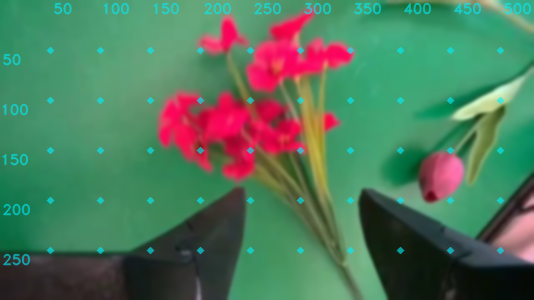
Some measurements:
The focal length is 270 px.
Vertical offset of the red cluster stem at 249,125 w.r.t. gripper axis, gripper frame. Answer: To line the gripper up with the red cluster stem at 249,125 in its own frame, it must move 1.1 centimetres up.
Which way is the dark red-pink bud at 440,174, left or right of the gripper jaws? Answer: To line up with the dark red-pink bud at 440,174, the gripper must shift right.
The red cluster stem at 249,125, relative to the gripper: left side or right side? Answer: To reach the red cluster stem at 249,125, the hand has to go left.
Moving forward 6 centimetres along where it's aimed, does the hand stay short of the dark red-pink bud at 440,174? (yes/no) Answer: Yes.
